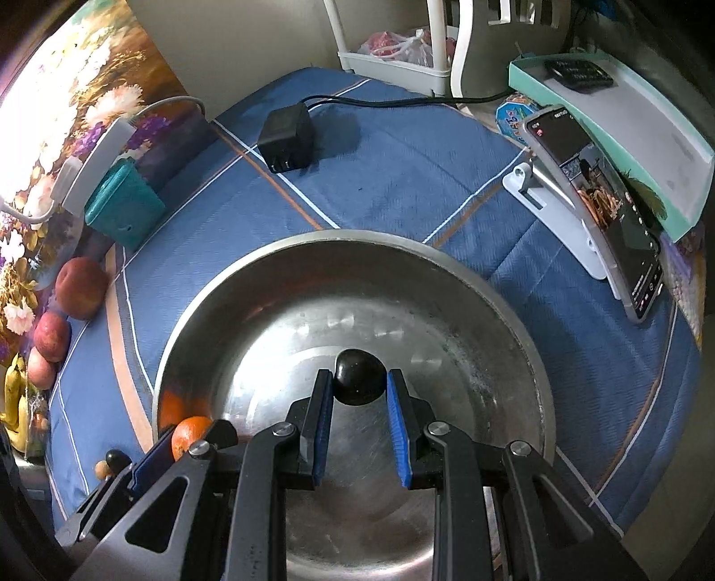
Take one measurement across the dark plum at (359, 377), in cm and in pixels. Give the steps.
True size ≈ 2.5 cm
Opposite edges: (356, 405), (363, 350)
Size in pixels = √((363 - 356)² + (405 - 350)²) = 55 px
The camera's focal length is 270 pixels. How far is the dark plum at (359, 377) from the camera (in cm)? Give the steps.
Distance = focal length × true size / size in pixels = 270 × 2.5 / 55 = 12.3 cm
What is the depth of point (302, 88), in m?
0.290
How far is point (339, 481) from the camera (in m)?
0.136
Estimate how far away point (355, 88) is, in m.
0.264
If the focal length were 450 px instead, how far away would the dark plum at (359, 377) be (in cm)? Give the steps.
Distance = focal length × true size / size in pixels = 450 × 2.5 / 55 = 20.5 cm
